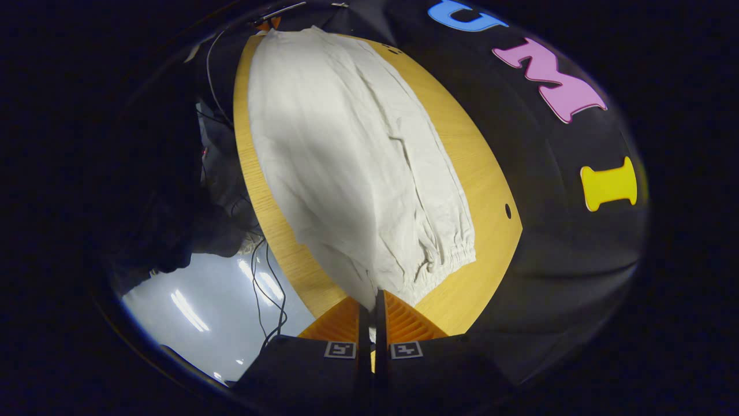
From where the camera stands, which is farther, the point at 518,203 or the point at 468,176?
the point at 518,203

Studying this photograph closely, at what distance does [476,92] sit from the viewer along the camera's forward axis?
507 millimetres

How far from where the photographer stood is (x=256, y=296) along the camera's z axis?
728 mm

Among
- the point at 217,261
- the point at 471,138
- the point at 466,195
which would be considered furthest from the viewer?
the point at 217,261

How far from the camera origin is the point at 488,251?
0.34 metres

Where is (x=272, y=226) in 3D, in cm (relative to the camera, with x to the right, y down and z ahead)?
(-8.6, 1.4, 14.7)

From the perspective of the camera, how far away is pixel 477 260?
0.31m

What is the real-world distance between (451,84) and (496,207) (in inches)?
25.66

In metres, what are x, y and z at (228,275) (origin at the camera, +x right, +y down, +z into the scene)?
(-0.724, 0.361, 0.684)

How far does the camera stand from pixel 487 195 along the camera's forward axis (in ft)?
1.34

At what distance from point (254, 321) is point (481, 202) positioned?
1144mm

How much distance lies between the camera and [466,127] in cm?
49.2

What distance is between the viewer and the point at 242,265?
74.4cm

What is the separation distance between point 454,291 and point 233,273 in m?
0.97

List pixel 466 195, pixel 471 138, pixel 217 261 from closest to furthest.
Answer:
pixel 466 195, pixel 471 138, pixel 217 261

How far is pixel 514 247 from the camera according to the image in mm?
443

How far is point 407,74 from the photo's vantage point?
0.45 meters

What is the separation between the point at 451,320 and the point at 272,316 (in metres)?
0.92

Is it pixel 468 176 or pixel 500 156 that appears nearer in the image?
pixel 468 176

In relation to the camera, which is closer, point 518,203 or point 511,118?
point 511,118

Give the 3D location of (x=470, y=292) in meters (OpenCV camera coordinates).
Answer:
(0.189, 0.171, 0.283)

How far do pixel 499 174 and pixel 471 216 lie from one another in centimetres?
34.8

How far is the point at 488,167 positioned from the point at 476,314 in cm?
46.8
